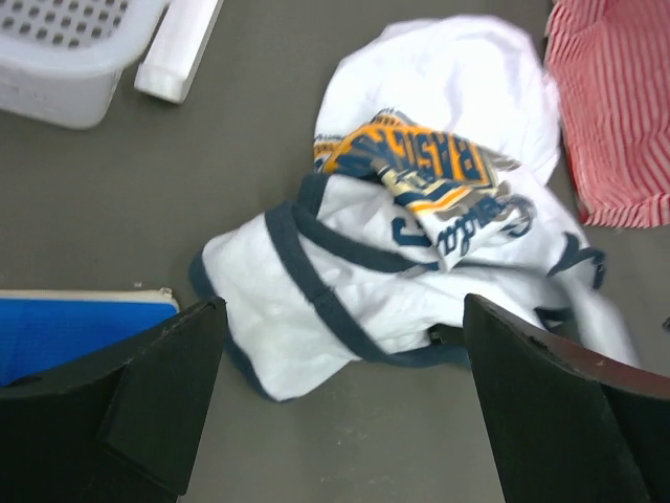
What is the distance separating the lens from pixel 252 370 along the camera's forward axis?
22.7cm

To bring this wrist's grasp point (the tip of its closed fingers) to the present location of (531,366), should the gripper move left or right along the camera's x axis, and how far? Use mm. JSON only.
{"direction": "right", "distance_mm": 43}

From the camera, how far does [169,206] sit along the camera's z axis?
0.877ft

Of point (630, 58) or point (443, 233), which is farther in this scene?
point (630, 58)

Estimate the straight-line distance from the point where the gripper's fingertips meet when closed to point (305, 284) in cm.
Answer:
7.5

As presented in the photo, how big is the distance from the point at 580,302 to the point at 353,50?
284 millimetres

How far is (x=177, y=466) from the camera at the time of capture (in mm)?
107

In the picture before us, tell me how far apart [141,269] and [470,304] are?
199 mm

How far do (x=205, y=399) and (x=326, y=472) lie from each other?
0.510 ft

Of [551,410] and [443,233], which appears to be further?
[443,233]

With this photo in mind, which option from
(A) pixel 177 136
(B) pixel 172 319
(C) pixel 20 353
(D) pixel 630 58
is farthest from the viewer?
(D) pixel 630 58

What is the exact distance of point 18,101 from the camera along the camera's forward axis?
8.89 inches

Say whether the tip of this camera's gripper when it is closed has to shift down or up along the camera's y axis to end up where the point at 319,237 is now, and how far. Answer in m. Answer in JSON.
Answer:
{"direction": "up", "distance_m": 0.028}

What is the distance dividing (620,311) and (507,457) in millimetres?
360

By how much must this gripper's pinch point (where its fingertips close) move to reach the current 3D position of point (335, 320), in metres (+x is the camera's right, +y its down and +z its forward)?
(-0.004, 0.018, 0.077)

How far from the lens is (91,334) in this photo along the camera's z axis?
0.226 m

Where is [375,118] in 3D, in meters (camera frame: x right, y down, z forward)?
(0.027, -0.103, 0.316)

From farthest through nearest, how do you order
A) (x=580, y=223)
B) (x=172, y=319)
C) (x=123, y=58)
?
1. (x=580, y=223)
2. (x=123, y=58)
3. (x=172, y=319)

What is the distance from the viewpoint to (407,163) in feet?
0.918

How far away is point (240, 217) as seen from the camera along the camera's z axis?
0.928 feet

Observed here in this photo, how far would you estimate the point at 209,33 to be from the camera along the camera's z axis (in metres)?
0.315

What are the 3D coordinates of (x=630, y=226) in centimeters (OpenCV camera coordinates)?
(31.3, -2.7, 43.5)

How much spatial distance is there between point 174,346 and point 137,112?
234 mm

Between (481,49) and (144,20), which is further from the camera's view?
(481,49)

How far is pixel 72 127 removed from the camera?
25.6cm

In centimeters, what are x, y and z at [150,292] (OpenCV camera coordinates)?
(-11.3, 2.4, 24.3)

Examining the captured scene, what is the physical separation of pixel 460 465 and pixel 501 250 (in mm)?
154
